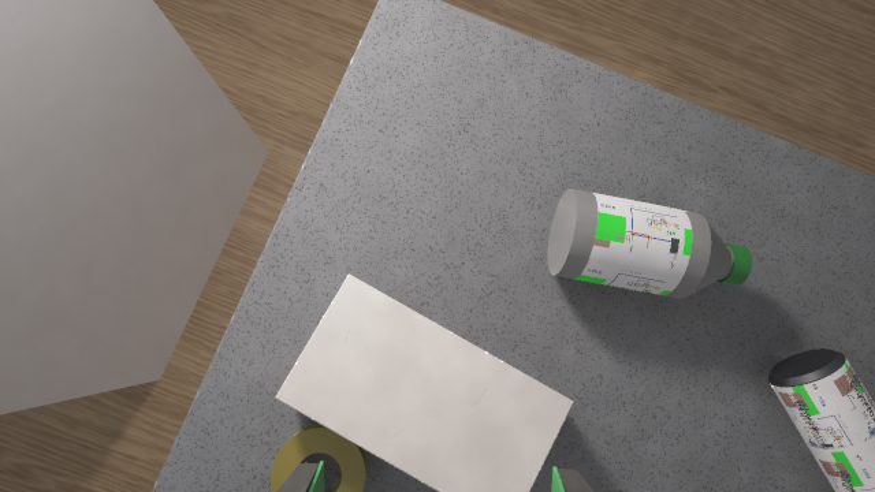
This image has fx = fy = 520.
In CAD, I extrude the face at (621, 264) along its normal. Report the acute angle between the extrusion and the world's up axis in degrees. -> about 40 degrees
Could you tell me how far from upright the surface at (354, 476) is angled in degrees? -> about 90 degrees
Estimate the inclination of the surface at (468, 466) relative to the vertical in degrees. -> about 90 degrees
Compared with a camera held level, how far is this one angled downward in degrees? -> about 80 degrees
